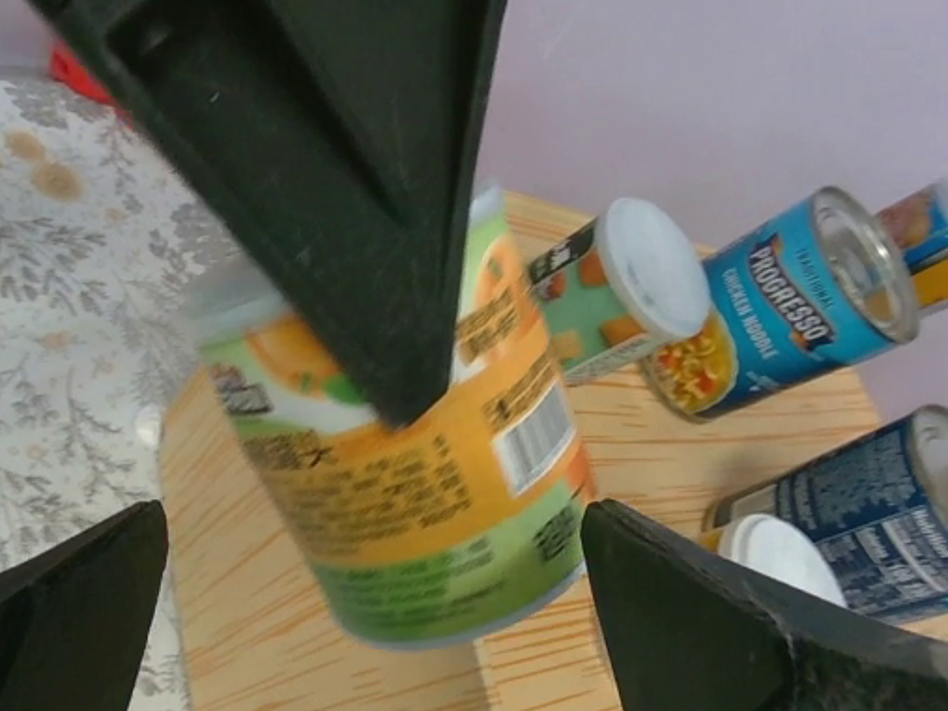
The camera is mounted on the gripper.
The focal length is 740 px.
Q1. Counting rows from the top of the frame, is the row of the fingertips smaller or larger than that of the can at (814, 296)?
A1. larger

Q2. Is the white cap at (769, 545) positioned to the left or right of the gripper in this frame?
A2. right

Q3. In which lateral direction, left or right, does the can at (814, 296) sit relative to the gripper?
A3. right

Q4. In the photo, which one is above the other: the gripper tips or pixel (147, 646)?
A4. the gripper tips

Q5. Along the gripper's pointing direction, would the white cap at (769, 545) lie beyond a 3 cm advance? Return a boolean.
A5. true

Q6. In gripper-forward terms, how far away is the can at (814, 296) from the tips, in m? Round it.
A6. around 0.17 m

